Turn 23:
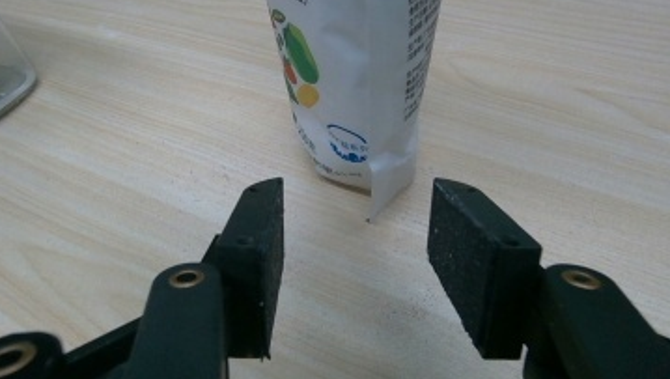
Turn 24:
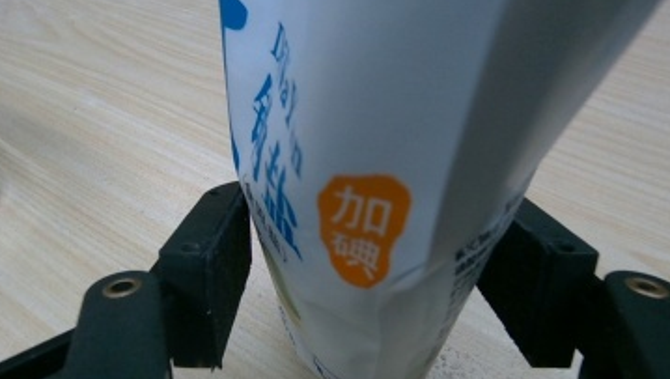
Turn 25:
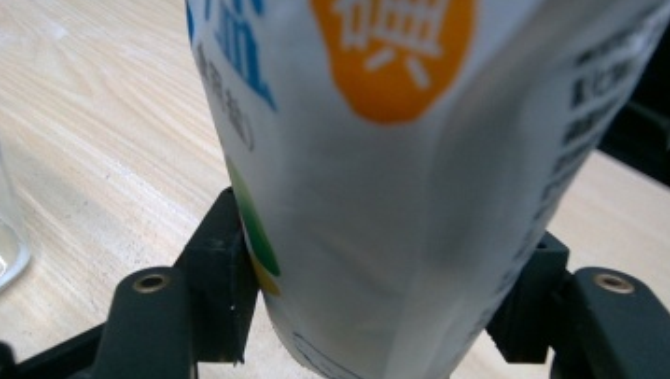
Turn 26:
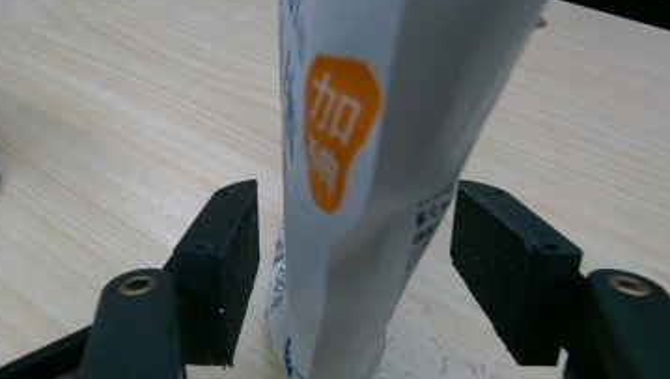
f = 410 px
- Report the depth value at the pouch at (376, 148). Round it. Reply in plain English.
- 4 centimeters from the camera.
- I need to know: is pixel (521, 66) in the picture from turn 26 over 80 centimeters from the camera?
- No
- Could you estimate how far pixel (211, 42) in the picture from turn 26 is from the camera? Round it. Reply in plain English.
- Around 27 centimeters.
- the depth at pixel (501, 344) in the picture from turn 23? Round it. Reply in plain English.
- 8 centimeters, roughly.
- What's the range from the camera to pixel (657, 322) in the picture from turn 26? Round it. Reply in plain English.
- Approximately 6 centimeters.
